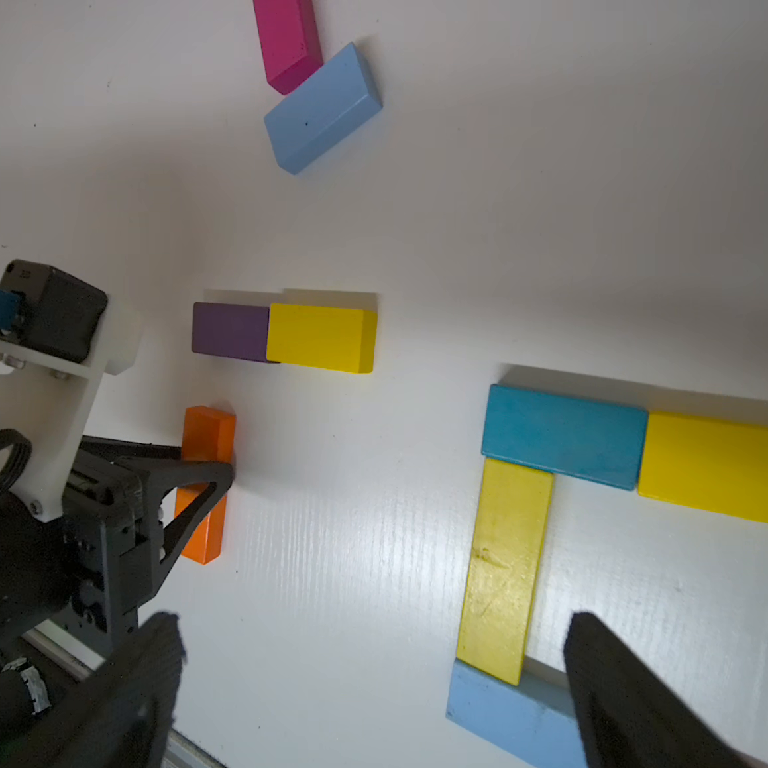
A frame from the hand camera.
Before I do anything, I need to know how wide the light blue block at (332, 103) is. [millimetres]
34 millimetres
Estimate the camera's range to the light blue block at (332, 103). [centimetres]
22.0 centimetres
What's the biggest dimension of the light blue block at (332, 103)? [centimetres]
6.1 centimetres
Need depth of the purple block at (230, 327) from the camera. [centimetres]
25.8 centimetres
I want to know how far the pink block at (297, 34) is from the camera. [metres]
0.228 metres
